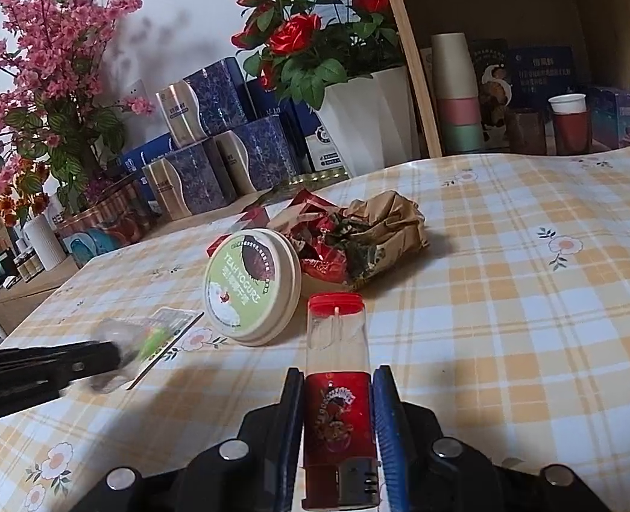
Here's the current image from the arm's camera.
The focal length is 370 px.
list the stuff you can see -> Gripper fingers, a red-capped container, a round tub, a crumpled wrapper, a checked tablecloth, flowers, blue boxes and some cups.
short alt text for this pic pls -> Gripper holding a red-capped container at a table
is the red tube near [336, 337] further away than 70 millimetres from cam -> Yes.
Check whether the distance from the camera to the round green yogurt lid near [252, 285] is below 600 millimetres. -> Yes.
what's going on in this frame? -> A gripper is holding a clear and red container with a red lid over a checked tablecloth, with a round tub, a crumpled wrapper, flowers and boxes behind it.
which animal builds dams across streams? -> Beavers build dams across streams.
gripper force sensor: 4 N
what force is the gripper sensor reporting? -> It's reporting 4 N.
